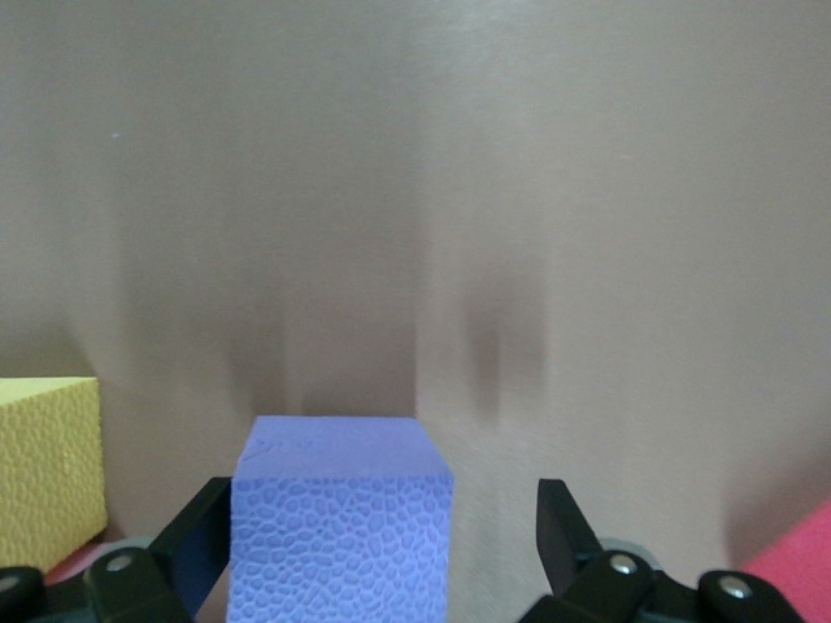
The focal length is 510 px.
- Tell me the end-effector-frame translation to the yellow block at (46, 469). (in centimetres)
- left 11.4 cm; up 1.1 cm; forward 0.3 cm
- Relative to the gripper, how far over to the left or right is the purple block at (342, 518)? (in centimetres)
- left 0.9 cm
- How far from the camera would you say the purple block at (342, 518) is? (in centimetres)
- about 12.4 cm
